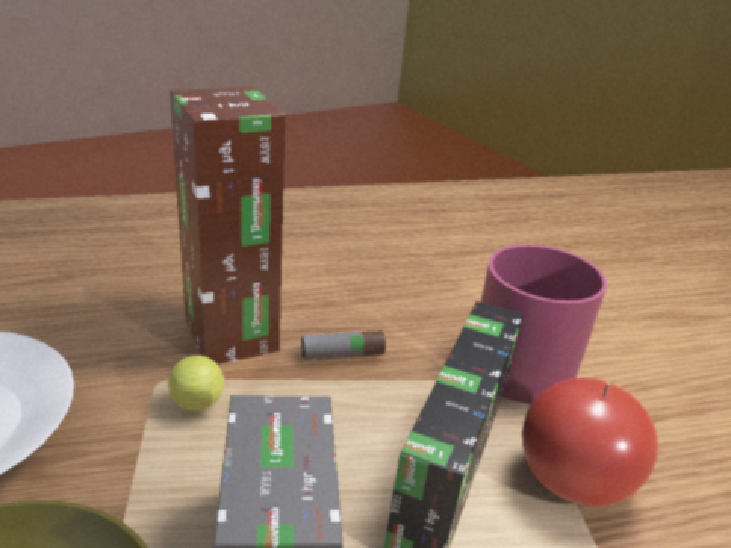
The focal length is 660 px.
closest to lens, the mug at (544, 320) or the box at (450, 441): the box
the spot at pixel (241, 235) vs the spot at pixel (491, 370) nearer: the spot at pixel (491, 370)
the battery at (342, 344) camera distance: 555 millimetres
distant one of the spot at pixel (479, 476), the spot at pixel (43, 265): the spot at pixel (43, 265)
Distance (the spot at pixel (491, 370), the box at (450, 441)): 75 millimetres
